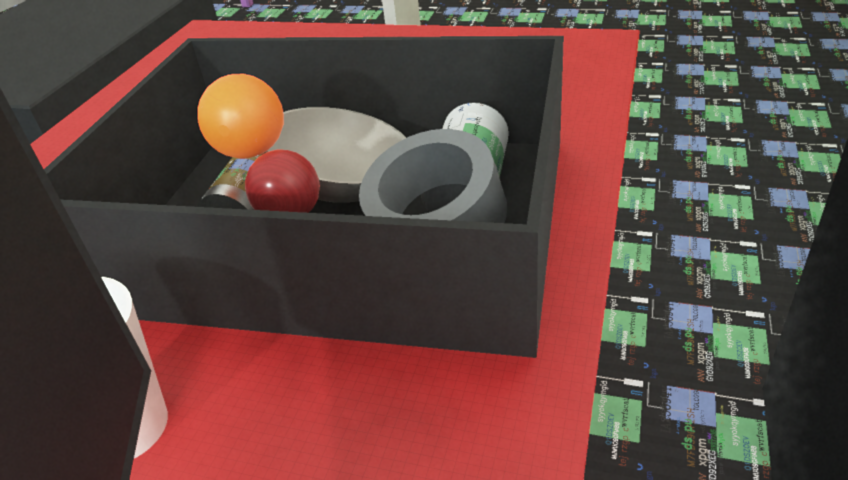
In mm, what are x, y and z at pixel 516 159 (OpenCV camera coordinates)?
(96, -83, 712)

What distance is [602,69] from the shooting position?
2.801 ft

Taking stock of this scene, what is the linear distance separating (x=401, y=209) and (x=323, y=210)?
0.418 feet

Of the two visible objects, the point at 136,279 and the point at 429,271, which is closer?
the point at 429,271

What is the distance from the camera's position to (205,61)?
0.751 meters

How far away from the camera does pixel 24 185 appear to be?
0.312 metres

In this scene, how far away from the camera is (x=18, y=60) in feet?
4.598

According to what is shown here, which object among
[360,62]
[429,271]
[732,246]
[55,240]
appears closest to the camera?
[55,240]

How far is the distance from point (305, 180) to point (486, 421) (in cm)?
23.8

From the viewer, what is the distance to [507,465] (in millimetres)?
445

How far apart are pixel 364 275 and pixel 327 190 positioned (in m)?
0.144

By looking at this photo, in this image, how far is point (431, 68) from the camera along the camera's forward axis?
70.0cm

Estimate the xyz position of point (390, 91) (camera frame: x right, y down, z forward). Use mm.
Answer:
(-35, -157, 727)

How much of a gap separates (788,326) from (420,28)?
78.7cm

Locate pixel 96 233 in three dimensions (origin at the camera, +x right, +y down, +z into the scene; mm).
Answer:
(-249, -5, 524)

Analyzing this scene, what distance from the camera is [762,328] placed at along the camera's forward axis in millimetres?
1417

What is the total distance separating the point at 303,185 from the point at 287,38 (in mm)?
235

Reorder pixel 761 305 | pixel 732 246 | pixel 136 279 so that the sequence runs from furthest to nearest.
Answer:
1. pixel 732 246
2. pixel 761 305
3. pixel 136 279

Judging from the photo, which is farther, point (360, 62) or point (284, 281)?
point (360, 62)

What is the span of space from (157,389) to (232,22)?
0.776m

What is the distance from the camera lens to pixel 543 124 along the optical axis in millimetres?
536

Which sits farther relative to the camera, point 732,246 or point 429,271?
point 732,246

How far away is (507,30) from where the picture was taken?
0.972 metres
